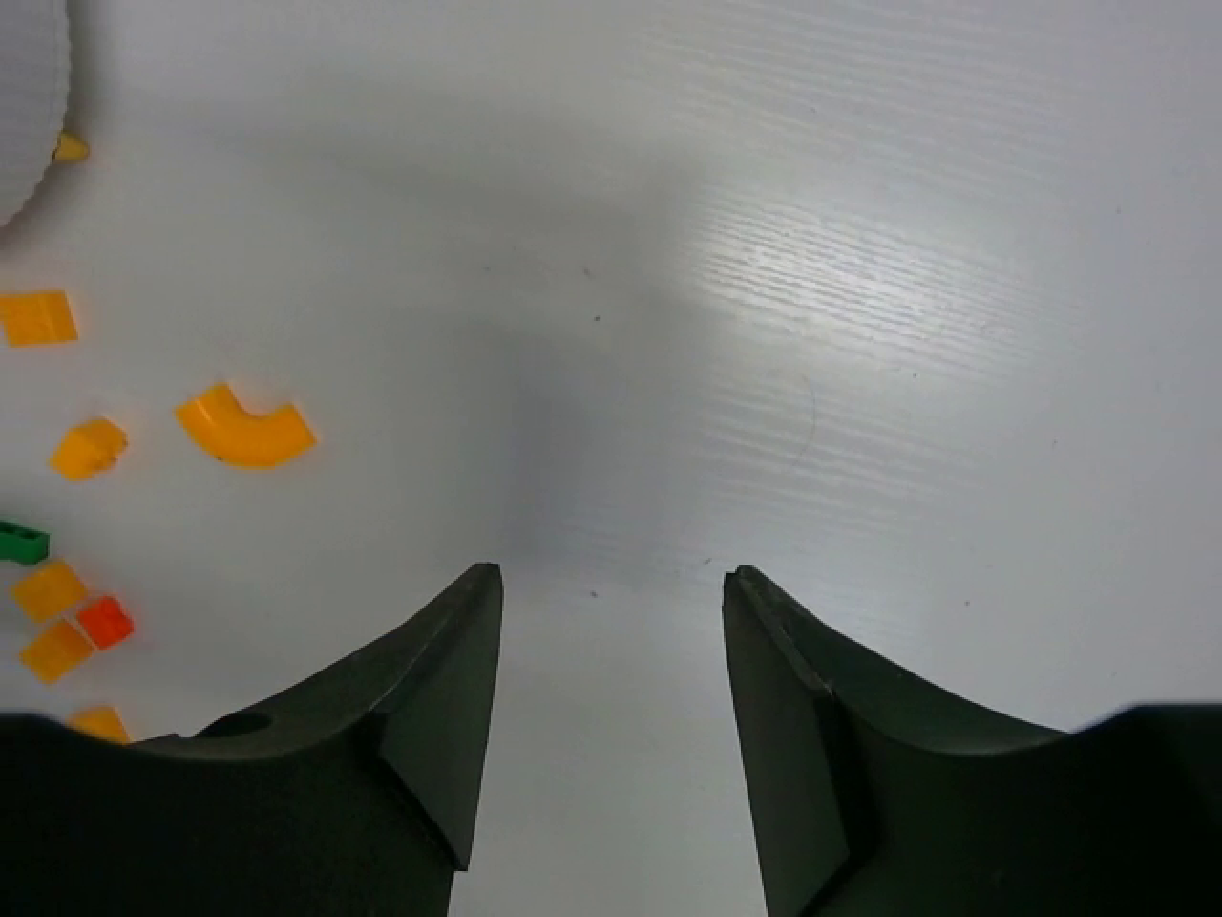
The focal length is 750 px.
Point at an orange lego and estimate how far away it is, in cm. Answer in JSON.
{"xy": [62, 648], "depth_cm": 26.8}
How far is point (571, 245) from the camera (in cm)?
22.9
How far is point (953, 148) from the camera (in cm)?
21.7
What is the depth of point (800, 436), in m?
0.243
